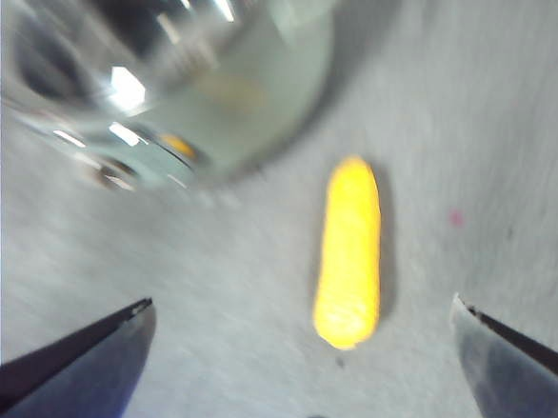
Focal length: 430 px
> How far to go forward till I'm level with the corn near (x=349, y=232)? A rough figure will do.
Looks like 0.17 m.
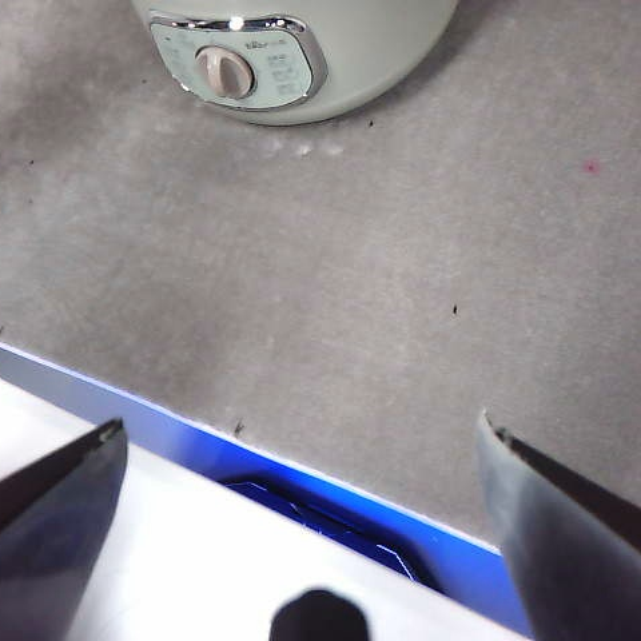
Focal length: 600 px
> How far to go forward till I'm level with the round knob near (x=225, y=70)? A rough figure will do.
Looks like 0.31 m.
